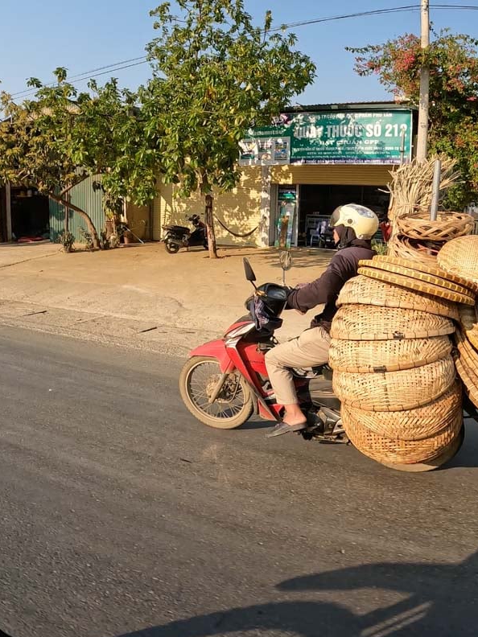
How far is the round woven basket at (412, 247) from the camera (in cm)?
421.1
